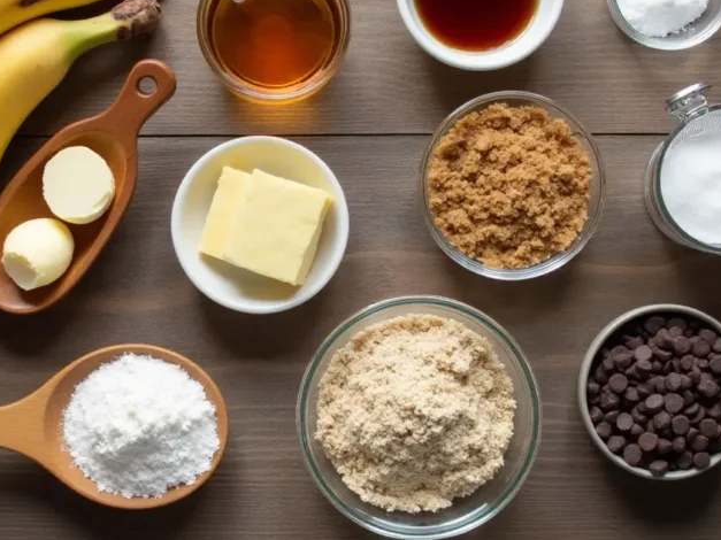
grip width for the glass bowl of brown sugar seen at 512,185: 8 centimeters
width (the white bowl with butter block seen at 260,225): 8 centimeters
breadth of the clear glass bowl seen at 591,194: 8 centimeters
required jaw opening for the white ceramic bowl seen at 234,277: 8 centimeters
distance from camera to the clear glass bowl seen at 591,194: 49 centimeters
